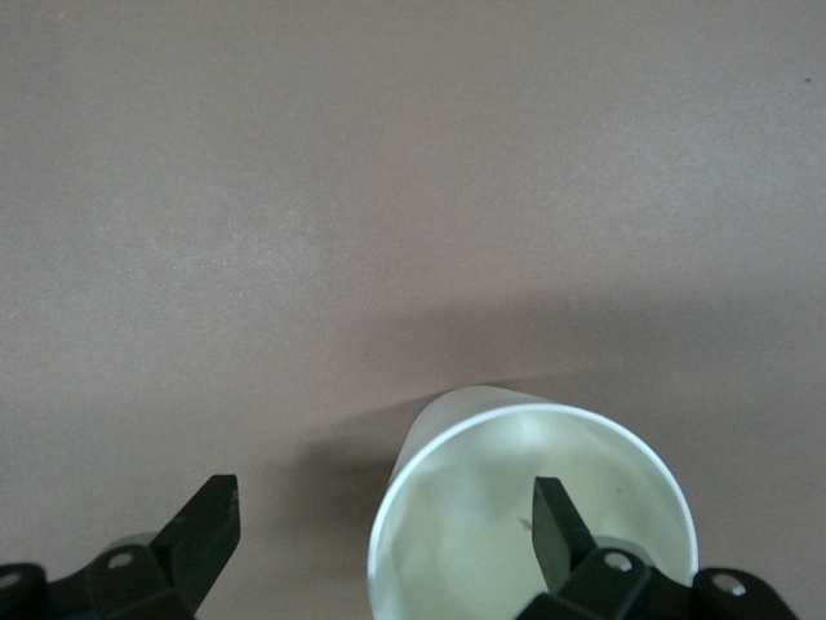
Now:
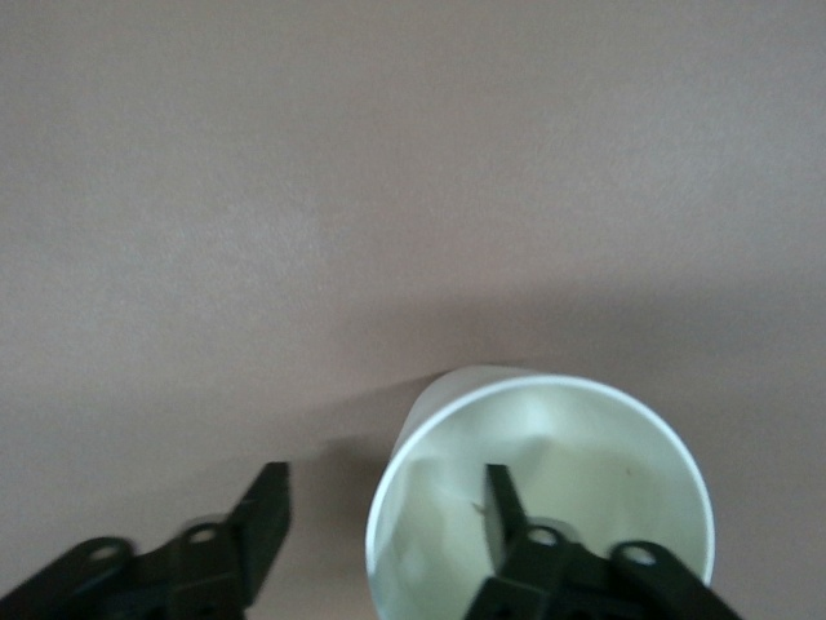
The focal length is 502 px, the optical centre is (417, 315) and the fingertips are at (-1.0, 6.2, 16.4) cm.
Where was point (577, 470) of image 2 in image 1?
[573, 486]
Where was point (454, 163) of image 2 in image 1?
[450, 191]
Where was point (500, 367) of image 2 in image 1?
[497, 388]
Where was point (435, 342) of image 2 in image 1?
[434, 364]
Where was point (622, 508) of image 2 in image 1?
[613, 523]
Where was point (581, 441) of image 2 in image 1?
[574, 458]
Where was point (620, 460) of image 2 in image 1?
[610, 478]
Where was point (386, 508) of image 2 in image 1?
[387, 523]
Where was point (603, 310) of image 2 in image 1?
[595, 330]
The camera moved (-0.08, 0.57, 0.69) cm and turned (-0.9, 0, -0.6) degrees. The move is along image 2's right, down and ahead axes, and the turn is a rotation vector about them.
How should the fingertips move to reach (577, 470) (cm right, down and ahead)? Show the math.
Match in image 1: (573, 486)
Lens distortion: small
With the camera's turn undone = (573, 486) rotated by (0.9, 0, 0.6) degrees = (570, 479)
Parallax in y = 479 - 470 = 9 px, too small to triangulate
Depth by eye ≈ 17.5 cm
Right of the camera = (x - centre x) · depth / focal length = (577 - 417) · 17.5 / 502 = 5.6 cm
Down from the camera = (y - centre y) · depth / focal length = (470 - 315) · 17.5 / 502 = 5.4 cm
Offset = (right, down, depth) - fingertips = (5.6, 5.4, 17.5) - (-1.0, 6.2, 16.4) = (6.6, -0.8, 1.1) cm
Would closing now pinch that exact spot? no
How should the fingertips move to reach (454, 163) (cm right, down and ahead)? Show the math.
Match in image 1: (450, 191)
Lens distortion: small
With the camera's turn undone = (450, 191) rotated by (0.9, 0, 0.6) degrees = (451, 183)
Parallax in y = 183 - 163 = 20 px
Pixels from centre = 183 - 315 = -132 px
Depth = (focal length · move down - pixels from centre · move ahead) / parallax = (502 · 0.57 - (-132) · 0.69) / 20 = (286.14 - (-91.08)) / 20 = 377.22 / 20 = 18.9 cm
Right of the camera = (x - centre x) · depth / focal length = (454 - 417) · 18.9 / 502 = 1.4 cm
Down from the camera = (y - centre y) · depth / focal length = (163 - 315) · 18.9 / 502 = -5.7 cm
Offset = (right, down, depth) - fingertips = (1.4, -5.7, 18.9) - (-1.0, 6.2, 16.4) = (2.4, -11.9, 2.5) cm
Would closing now pinch that exact spot? no
